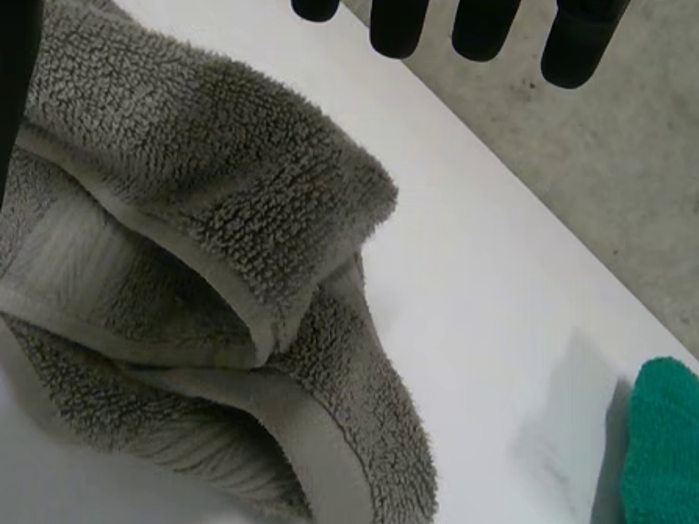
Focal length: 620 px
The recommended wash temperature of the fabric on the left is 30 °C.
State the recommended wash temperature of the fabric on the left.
30 °C
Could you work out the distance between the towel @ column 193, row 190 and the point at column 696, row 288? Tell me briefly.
About 62.3cm, straight-line.
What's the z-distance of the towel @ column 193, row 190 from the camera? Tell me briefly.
18.1cm.
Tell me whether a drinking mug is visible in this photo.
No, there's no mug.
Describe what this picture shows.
A crumpled grey towel lies on a white surface with a green fuzzy item at the lower right, black gripper fingers at the top, and a mottled grey floor beyond the edge.
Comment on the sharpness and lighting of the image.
The light is soft and fairly even, and the image is slightly soft but clear enough to show fabric texture.
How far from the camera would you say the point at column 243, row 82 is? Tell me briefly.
Looks like 18.5cm.
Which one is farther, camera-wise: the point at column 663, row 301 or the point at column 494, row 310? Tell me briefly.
Probably the point at column 663, row 301.
